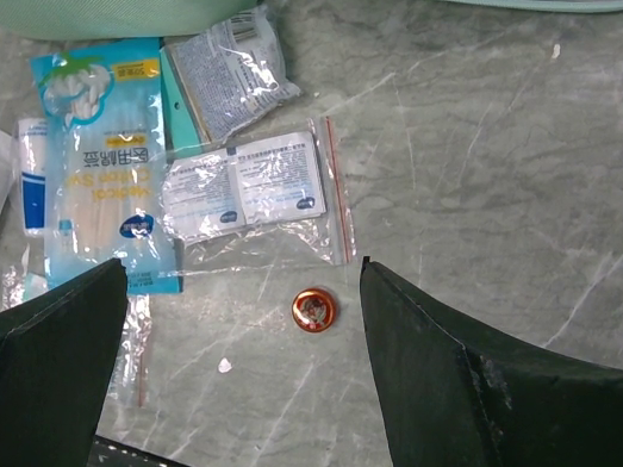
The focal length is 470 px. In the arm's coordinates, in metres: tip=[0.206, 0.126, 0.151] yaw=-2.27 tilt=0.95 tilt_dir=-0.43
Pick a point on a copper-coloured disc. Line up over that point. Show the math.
Copper-coloured disc: at (312, 310)
Where the gripper would land: (335, 249)
Gap right in the image ~ -0.012 m
Gap up in the image ~ -0.036 m
Image right, in the arm's axes = (cos(yaw), sin(yaw)) = (cos(-2.27), sin(-2.27)) = (-0.644, -0.765)
Image up, in the arm's axes = (-sin(yaw), cos(yaw)) = (0.765, -0.644)
Move = gap right * image right + gap up * image up = -0.012 * (-0.644, -0.765) + (-0.036) * (0.765, -0.644) = (-0.020, 0.032) m
New position = tip + move = (0.206, 0.126) + (-0.020, 0.032) = (0.186, 0.158) m
Length of the move = sqrt((-0.020)**2 + 0.032**2) = 0.038 m
Lined up before moving (within 0.02 m)? 0.038 >= 0.02, so no
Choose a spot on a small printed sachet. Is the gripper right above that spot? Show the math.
Small printed sachet: at (228, 72)
Where the gripper would land: (335, 249)
Gap right in the image ~ -0.059 m
Gap up in the image ~ 0.107 m
Image right, in the arm's axes = (cos(yaw), sin(yaw)) = (cos(-2.27), sin(-2.27)) = (-0.644, -0.765)
Image up, in the arm's axes = (-sin(yaw), cos(yaw)) = (0.765, -0.644)
Move = gap right * image right + gap up * image up = -0.059 * (-0.644, -0.765) + 0.107 * (0.765, -0.644) = (0.120, -0.024) m
New position = tip + move = (0.206, 0.126) + (0.120, -0.024) = (0.326, 0.102) m
Length of the move = sqrt(0.120**2 + (-0.024)**2) = 0.122 m
Lined up (within 0.02 m)? 0.122 >= 0.02, so no
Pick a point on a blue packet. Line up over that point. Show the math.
Blue packet: at (101, 167)
Where the gripper would land: (335, 249)
Gap right in the image ~ -0.151 m
Gap up in the image ~ 0.053 m
Image right, in the arm's axes = (cos(yaw), sin(yaw)) = (cos(-2.27), sin(-2.27)) = (-0.644, -0.765)
Image up, in the arm's axes = (-sin(yaw), cos(yaw)) = (0.765, -0.644)
Move = gap right * image right + gap up * image up = -0.151 * (-0.644, -0.765) + 0.053 * (0.765, -0.644) = (0.138, 0.081) m
New position = tip + move = (0.206, 0.126) + (0.138, 0.081) = (0.344, 0.207) m
Length of the move = sqrt(0.138**2 + 0.081**2) = 0.160 m
Lined up before moving (within 0.02 m)? 0.160 >= 0.02, so no
